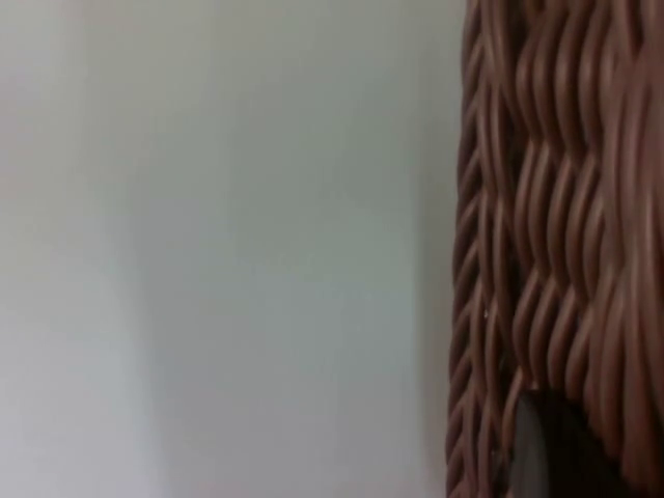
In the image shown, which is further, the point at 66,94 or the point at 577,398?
the point at 66,94

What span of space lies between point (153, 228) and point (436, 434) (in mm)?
141

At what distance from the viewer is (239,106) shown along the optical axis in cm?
20.7

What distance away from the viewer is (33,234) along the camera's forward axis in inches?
7.55

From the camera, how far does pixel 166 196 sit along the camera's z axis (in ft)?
0.670

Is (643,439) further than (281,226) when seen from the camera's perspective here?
No

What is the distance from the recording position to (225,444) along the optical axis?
228 millimetres

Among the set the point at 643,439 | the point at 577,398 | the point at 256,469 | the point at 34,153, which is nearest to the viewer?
the point at 643,439

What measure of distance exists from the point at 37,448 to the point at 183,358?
52 millimetres

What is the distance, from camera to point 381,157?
23.1 cm

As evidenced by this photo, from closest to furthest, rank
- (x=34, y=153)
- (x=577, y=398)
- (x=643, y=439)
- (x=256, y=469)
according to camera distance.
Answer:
(x=643, y=439)
(x=577, y=398)
(x=34, y=153)
(x=256, y=469)

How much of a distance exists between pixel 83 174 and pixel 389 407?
14.2 centimetres

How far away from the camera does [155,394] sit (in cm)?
21.5

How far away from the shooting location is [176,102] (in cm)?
20.0

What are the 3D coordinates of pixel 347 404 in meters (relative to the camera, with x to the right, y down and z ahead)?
(0.004, 0.055, 0.245)

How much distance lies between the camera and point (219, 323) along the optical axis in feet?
0.719

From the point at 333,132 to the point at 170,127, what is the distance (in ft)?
0.181

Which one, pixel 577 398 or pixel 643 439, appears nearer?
pixel 643 439

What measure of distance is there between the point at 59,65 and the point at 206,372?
0.107 metres

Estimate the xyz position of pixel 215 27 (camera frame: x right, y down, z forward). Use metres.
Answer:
(-0.038, -0.073, 0.200)

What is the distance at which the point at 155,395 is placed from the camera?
21.5cm

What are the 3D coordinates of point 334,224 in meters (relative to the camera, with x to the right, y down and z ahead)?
(-0.001, -0.013, 0.229)
